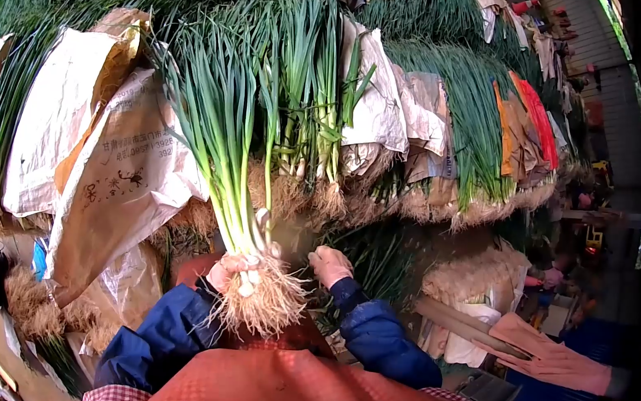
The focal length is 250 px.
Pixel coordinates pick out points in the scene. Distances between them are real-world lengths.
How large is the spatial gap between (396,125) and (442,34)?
111.9 centimetres

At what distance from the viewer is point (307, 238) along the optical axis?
1.156 metres

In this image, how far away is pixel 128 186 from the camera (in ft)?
1.500

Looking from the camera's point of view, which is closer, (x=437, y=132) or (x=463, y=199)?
(x=437, y=132)

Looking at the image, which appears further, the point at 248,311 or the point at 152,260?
the point at 152,260

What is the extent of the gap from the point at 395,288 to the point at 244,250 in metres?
1.386

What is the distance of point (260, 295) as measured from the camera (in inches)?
12.71

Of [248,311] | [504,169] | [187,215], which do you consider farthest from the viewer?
[504,169]

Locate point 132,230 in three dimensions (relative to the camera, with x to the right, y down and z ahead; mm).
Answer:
(-424, 79, 453)

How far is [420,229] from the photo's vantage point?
61.53 inches

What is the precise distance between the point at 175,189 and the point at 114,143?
7.05 inches

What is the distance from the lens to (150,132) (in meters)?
0.502

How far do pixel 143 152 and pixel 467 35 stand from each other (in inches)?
79.00

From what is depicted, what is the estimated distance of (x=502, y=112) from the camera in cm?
87.3

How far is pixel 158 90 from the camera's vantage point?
50.1 cm

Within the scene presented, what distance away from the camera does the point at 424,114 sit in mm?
763

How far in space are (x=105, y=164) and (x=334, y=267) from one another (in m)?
0.516

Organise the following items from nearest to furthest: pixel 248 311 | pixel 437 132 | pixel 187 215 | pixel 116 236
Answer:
pixel 248 311, pixel 116 236, pixel 187 215, pixel 437 132

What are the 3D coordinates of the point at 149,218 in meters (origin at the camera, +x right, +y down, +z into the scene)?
(-0.398, 0.050, 0.489)

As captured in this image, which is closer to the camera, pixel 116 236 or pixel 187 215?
pixel 116 236

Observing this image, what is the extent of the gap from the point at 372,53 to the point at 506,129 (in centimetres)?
69.6

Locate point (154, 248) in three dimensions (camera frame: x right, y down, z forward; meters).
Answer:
(-0.776, 0.249, 0.992)

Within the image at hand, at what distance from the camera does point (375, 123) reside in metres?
0.603
